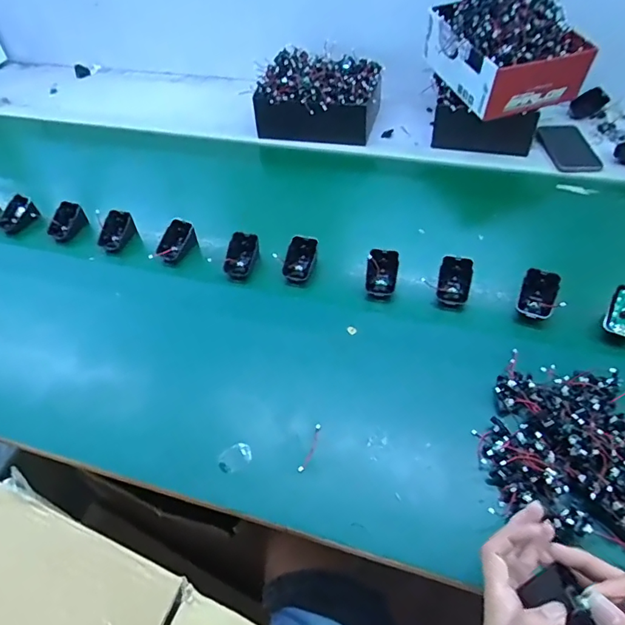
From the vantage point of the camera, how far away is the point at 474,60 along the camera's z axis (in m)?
0.810

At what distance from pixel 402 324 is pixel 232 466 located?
0.294m

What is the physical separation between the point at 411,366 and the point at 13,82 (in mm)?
1298

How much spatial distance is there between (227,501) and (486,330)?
396 millimetres

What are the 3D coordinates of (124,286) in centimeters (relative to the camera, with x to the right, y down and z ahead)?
(-29.0, -4.0, 72.3)

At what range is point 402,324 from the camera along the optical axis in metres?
0.652

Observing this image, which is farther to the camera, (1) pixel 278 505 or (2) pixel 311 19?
(2) pixel 311 19

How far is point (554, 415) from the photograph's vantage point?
1.647 feet

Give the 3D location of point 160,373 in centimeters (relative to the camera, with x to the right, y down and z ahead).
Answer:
(-21.8, 8.7, 67.5)

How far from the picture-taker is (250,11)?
1.224 metres

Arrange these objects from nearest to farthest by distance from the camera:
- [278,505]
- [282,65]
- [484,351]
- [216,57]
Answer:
[278,505]
[484,351]
[282,65]
[216,57]

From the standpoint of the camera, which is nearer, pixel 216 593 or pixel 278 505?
pixel 278 505

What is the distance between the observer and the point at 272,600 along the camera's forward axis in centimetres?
55.1

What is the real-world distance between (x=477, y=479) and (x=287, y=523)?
0.673 feet

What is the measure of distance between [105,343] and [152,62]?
3.313ft

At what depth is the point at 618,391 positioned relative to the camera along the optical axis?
517 millimetres

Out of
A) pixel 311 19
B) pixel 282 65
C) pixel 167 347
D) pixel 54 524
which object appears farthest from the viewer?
pixel 311 19

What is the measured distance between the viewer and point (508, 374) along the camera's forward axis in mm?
547

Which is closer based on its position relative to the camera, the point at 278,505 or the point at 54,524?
the point at 54,524

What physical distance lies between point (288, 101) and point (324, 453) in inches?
27.42

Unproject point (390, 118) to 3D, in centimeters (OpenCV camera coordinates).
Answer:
(17.0, -42.5, 102.8)

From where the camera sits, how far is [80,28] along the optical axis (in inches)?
51.50

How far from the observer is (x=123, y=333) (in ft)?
2.279
